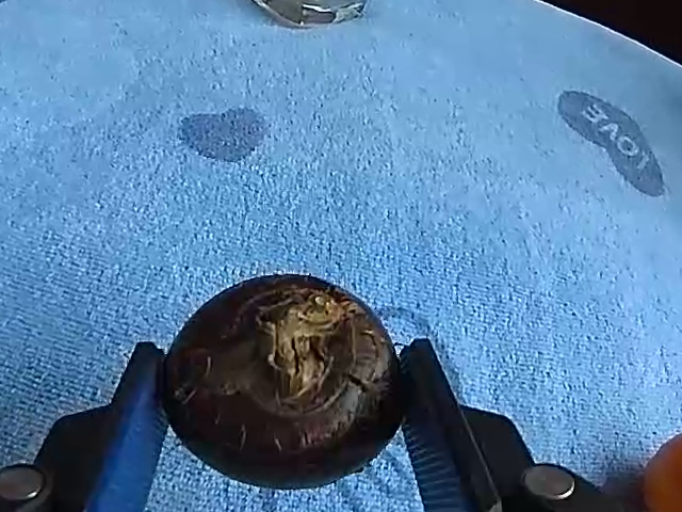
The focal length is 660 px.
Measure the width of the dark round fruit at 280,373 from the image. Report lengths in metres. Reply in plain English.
The dark round fruit at 280,373: about 0.041 metres.
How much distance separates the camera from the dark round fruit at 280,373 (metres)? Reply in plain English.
Its depth is about 0.106 metres.
